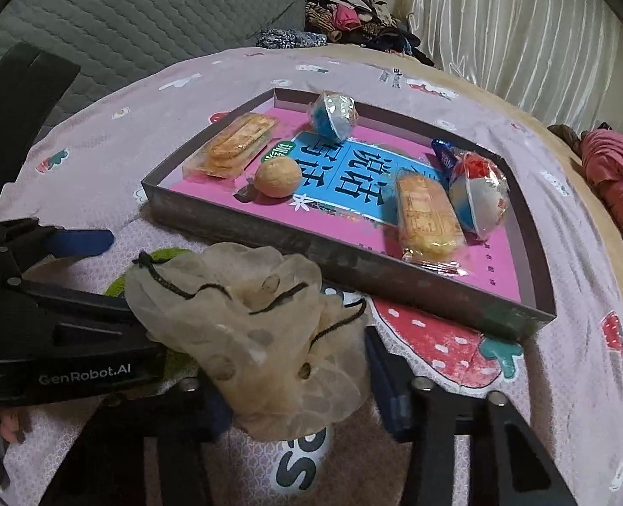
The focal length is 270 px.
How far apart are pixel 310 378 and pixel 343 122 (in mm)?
222

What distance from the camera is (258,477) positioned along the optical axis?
0.078 metres

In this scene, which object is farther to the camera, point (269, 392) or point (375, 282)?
point (375, 282)

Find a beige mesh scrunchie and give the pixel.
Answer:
(257, 333)

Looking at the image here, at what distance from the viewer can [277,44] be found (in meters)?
0.841

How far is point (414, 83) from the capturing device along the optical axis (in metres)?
0.522

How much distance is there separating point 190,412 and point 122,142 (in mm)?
324

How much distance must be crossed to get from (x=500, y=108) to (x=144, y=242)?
1.107 metres

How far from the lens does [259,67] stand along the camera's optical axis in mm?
454

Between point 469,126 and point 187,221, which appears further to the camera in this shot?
point 469,126

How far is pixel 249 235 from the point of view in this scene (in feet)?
0.505

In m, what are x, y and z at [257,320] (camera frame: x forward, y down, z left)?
(0.087, 0.023, 0.018)

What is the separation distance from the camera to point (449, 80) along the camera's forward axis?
829mm

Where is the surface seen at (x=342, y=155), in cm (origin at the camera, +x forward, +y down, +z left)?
(24.4, -9.5, -3.0)

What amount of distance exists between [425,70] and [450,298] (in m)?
1.178

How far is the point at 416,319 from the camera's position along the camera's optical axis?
14.3 centimetres

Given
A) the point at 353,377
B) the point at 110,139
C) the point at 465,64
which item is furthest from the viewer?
the point at 465,64

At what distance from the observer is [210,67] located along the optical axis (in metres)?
0.452
